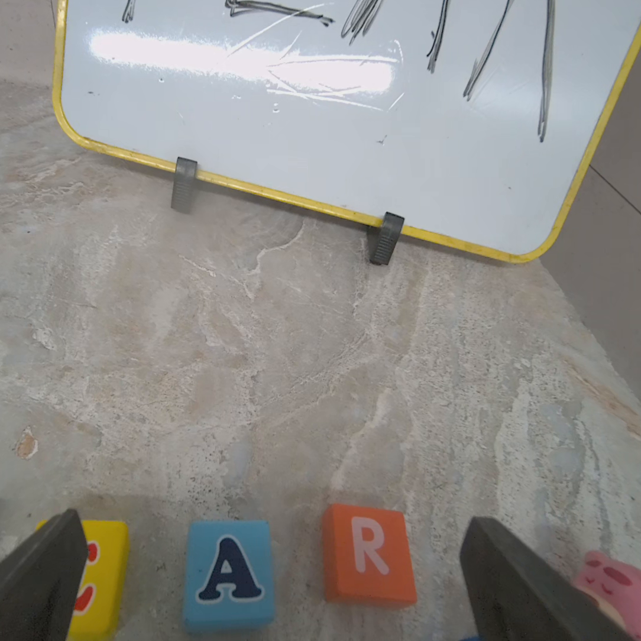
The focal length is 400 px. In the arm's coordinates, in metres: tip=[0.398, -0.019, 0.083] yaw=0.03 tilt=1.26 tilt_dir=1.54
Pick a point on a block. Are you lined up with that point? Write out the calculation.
Block: pixel (228, 574)
Going straight down, the gripper lands at: (244, 593)
Offset right in the image ~ -0.006 m
Offset up in the image ~ 0.005 m
Image right, in the arm's axes = (cos(yaw), sin(yaw)) = (cos(0.03), sin(0.03)) = (1.000, 0.030)
Image up, in the arm's axes = (-sin(yaw), cos(yaw)) = (-0.030, 1.000)
Move = offset right * image right + offset up * image up = -0.006 * (1.000, 0.030) + 0.005 * (-0.030, 1.000) = (-0.006, 0.005) m
Target = tip + move = (0.398, -0.019) + (-0.006, 0.005) = (0.392, -0.014) m
Distance to move = sqrt((-0.006)**2 + 0.005**2) = 0.008 m
Lined up (within 0.02 m)? 0.008 < 0.02, so yes
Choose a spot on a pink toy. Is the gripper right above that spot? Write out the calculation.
Pink toy: pixel (629, 595)
Going straight down, the gripper lands at: (244, 593)
Offset right in the image ~ 0.137 m
Offset up in the image ~ 0.003 m
Image right, in the arm's axes = (cos(yaw), sin(yaw)) = (cos(0.03), sin(0.03)) = (1.000, 0.030)
Image up, in the arm's axes = (-sin(yaw), cos(yaw)) = (-0.030, 1.000)
Move = offset right * image right + offset up * image up = 0.137 * (1.000, 0.030) + 0.003 * (-0.030, 1.000) = (0.137, 0.007) m
Target = tip + move = (0.398, -0.019) + (0.137, 0.007) = (0.535, -0.012) m
Distance to move = sqrt(0.137**2 + 0.007**2) = 0.137 m
Lined up (within 0.02 m)? 0.137 >= 0.02, so no
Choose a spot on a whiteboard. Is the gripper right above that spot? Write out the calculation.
Whiteboard: pixel (335, 84)
Going straight down, the gripper lands at: (244, 593)
Offset right in the image ~ 0.034 m
Offset up in the image ~ 0.243 m
Image right, in the arm's axes = (cos(yaw), sin(yaw)) = (cos(0.03), sin(0.03)) = (1.000, 0.030)
Image up, in the arm's axes = (-sin(yaw), cos(yaw)) = (-0.030, 1.000)
Move = offset right * image right + offset up * image up = 0.034 * (1.000, 0.030) + 0.243 * (-0.030, 1.000) = (0.027, 0.244) m
Target = tip + move = (0.398, -0.019) + (0.027, 0.244) = (0.425, 0.225) m
Distance to move = sqrt(0.027**2 + 0.244**2) = 0.245 m
Lined up (within 0.02 m)? 0.245 >= 0.02, so no
